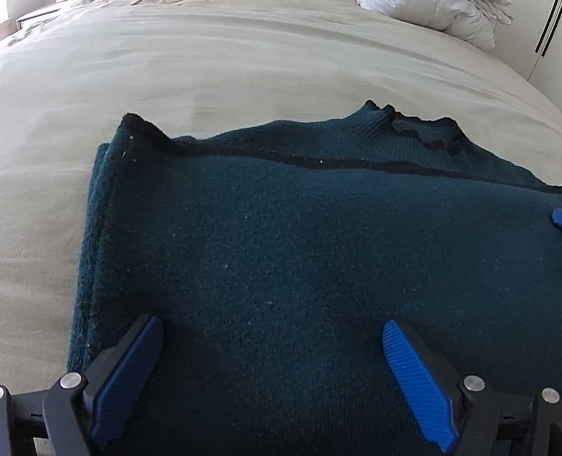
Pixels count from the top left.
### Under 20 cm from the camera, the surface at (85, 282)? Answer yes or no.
yes

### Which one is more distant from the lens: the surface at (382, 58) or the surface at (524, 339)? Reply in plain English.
It would be the surface at (382, 58).

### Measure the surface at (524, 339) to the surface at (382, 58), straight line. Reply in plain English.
Straight line: 43.6 cm.

